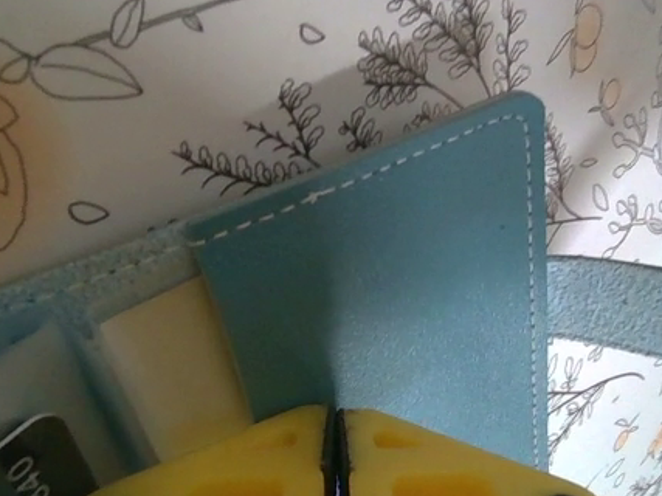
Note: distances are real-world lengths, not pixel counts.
Query: Work out how far the point at [577, 2] is from the point at [659, 244].
Result: Roughly 0.092 metres
Query: How far away does the point at [363, 199] sit from the point where this was shot?
Result: Roughly 0.086 metres
Query: Estimate the camera's range to the point at [487, 234].
Result: Roughly 0.103 metres
Query: Tell me how far into the scene the point at [659, 244] sits, measured from the camera.
Result: Roughly 0.177 metres
